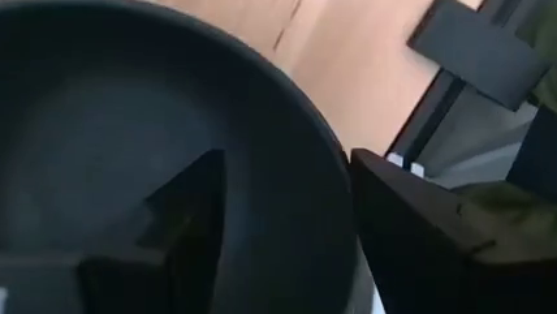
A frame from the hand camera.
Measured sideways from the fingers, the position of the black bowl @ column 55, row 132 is 8.0 centimeters to the left.
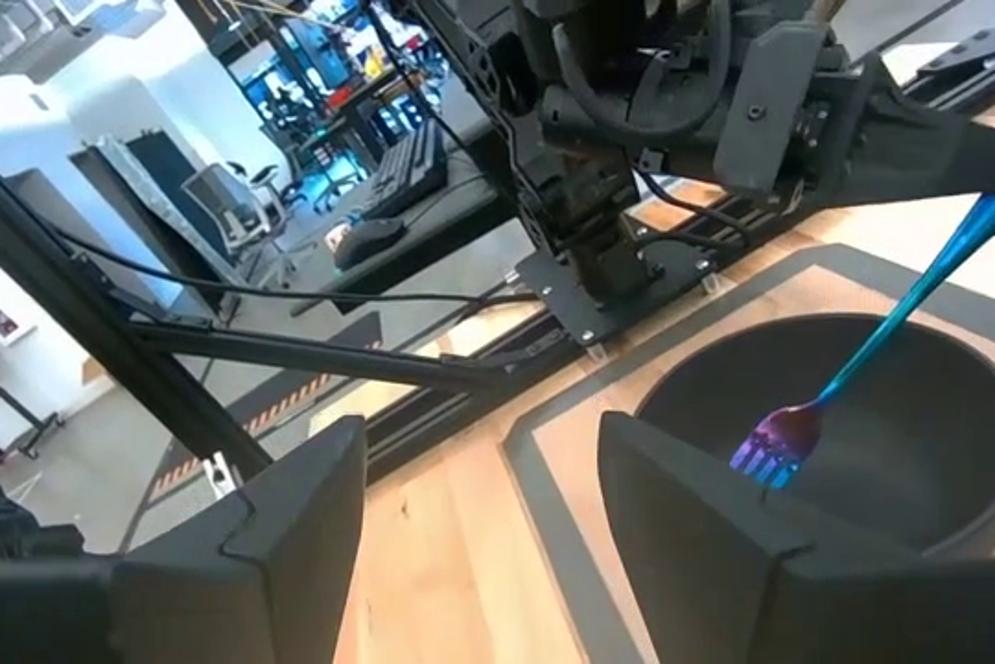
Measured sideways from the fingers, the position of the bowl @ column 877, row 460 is 20.1 centimeters to the right.
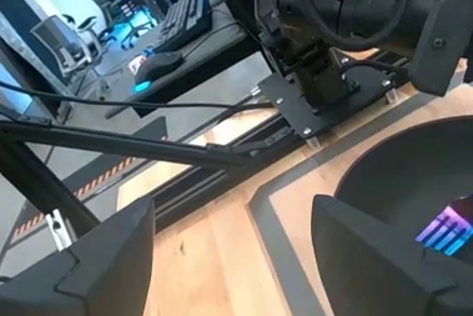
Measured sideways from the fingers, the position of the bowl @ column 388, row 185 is 14.1 centimeters to the right.
